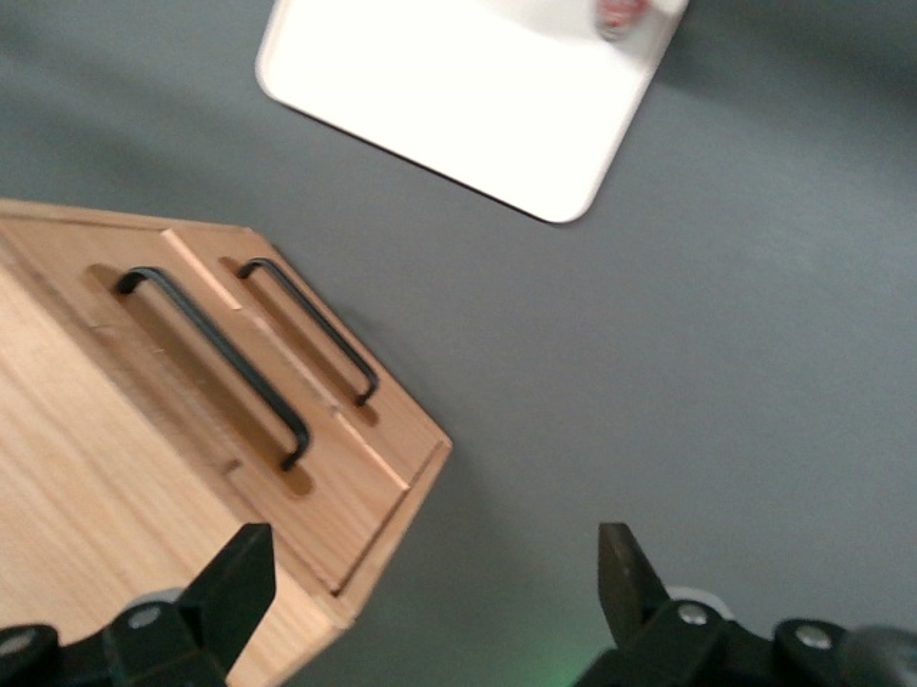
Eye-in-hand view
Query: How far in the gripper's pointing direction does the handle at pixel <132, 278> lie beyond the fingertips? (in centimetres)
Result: 21.0 centimetres.
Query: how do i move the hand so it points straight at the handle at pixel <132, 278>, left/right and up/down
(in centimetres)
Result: 20.7 centimetres left, 7.0 centimetres up.
